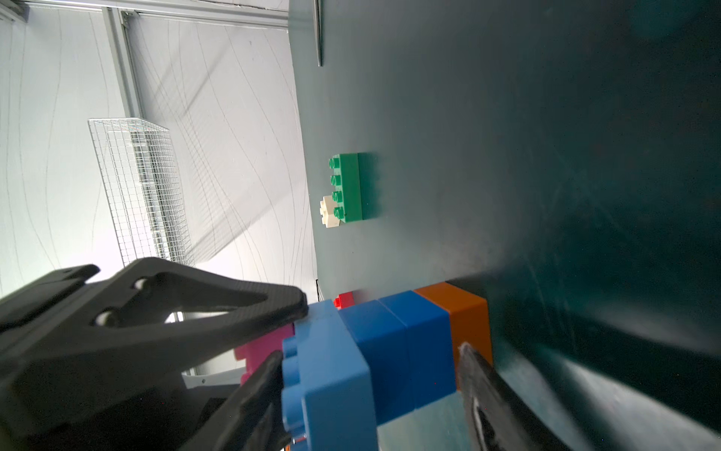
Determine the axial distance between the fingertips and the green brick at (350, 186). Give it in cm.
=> 17.5
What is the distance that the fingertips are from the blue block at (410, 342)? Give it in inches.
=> 0.7
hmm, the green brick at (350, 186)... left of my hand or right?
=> left
